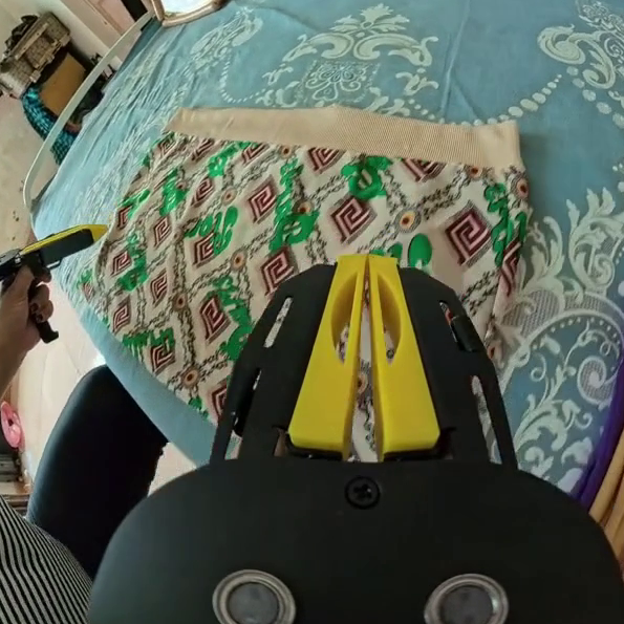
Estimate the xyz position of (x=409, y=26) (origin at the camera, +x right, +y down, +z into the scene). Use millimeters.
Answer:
(134, -442, 300)

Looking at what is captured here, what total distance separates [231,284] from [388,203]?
0.19 metres

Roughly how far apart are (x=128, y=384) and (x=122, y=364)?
0.03 metres

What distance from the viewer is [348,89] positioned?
1.072ft

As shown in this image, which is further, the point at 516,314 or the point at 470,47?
the point at 470,47

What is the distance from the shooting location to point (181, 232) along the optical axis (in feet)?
1.27

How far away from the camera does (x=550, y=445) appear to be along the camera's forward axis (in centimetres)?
17.8

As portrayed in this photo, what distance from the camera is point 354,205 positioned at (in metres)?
0.28

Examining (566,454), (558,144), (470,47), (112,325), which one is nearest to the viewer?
(566,454)

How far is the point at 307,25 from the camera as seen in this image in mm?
393

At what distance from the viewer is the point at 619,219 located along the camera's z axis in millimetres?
165

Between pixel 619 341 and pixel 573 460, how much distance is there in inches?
4.36

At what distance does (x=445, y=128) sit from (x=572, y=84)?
200 millimetres

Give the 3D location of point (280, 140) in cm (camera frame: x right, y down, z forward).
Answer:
(-4.8, -21.8, 33.9)

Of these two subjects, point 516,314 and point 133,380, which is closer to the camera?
point 516,314

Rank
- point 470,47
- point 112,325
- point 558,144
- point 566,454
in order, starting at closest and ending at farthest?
1. point 566,454
2. point 558,144
3. point 470,47
4. point 112,325

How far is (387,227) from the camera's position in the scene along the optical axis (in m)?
0.26

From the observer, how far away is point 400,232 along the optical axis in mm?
250

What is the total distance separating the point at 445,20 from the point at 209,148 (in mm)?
431

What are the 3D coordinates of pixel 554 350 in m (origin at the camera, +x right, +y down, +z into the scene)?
(0.196, 0.040, 0.189)

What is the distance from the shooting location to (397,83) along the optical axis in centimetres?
29.5

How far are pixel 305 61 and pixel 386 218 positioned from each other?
1.154 feet

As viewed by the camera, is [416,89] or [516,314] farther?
[416,89]
